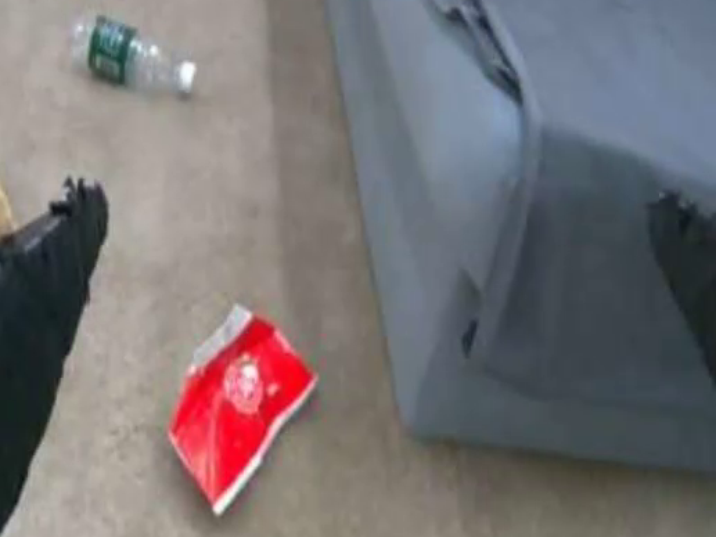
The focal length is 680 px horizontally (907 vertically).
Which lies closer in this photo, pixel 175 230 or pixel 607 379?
pixel 607 379

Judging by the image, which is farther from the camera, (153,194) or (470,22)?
(153,194)

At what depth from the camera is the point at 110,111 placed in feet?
2.951

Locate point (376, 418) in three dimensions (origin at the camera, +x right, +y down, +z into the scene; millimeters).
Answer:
(18, 116, 705)

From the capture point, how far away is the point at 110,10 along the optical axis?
1.069 m

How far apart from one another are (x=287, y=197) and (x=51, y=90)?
345 mm

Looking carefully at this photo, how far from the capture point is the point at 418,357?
2.162 feet

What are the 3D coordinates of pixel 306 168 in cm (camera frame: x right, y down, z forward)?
(-7.3, -10.8, 94.5)

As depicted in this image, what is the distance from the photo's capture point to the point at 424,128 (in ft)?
2.031

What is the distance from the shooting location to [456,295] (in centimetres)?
59.2

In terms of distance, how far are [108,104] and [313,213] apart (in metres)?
0.310

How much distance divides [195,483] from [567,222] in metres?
0.357

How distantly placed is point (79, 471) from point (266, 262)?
0.969 feet

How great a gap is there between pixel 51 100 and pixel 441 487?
63.1 centimetres

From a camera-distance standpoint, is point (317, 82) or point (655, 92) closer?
point (655, 92)

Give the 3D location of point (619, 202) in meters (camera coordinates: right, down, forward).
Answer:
(0.196, -0.038, 0.509)

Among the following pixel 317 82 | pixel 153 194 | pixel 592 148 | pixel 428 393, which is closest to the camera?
pixel 592 148

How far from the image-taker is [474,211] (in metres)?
0.535

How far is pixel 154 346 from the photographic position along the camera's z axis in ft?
2.222

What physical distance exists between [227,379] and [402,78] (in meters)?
0.289

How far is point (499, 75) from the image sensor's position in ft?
1.780

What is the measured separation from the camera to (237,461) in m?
0.595

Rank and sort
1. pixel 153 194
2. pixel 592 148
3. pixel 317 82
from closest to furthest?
pixel 592 148 → pixel 153 194 → pixel 317 82
